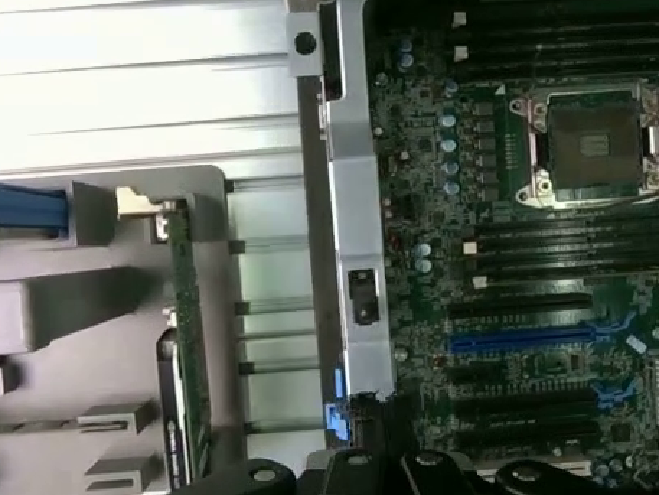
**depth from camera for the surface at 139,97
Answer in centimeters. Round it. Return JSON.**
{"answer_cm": 37}

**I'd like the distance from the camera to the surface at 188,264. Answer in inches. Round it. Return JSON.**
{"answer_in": 12}

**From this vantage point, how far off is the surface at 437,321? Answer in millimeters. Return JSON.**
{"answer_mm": 352}

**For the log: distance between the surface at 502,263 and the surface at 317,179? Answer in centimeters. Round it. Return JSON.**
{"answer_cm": 12}

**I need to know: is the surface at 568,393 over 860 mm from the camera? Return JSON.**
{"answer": false}

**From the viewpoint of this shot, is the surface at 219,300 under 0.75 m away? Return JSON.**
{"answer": true}

